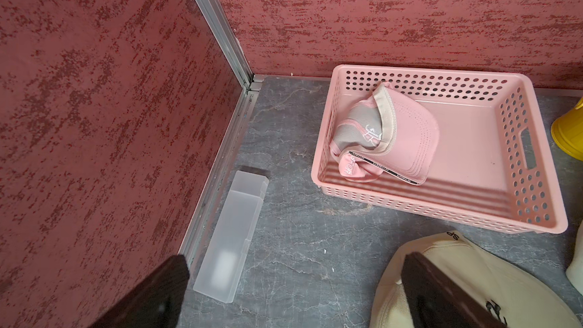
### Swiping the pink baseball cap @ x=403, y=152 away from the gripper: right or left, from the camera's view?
right

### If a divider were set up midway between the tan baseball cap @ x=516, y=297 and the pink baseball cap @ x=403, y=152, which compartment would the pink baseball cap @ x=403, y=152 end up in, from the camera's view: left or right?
left

